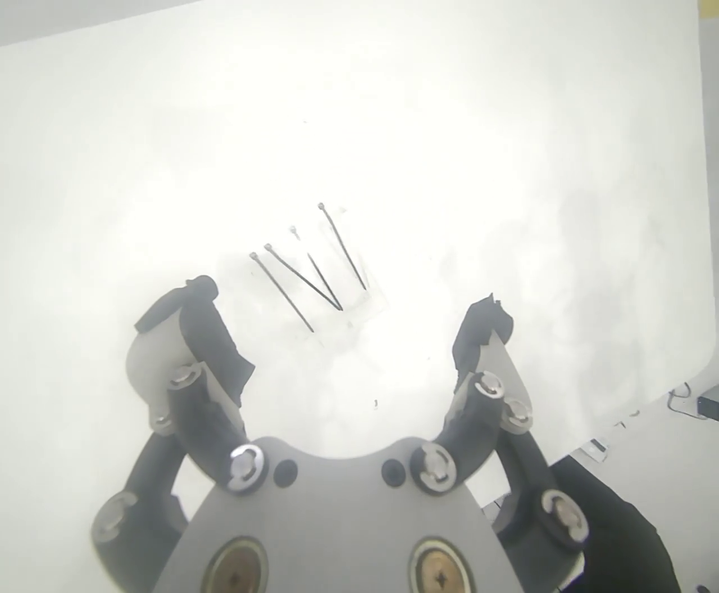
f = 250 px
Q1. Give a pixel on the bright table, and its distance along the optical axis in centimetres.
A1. (504,168), 27 cm

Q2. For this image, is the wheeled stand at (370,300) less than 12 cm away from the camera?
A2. not in frame

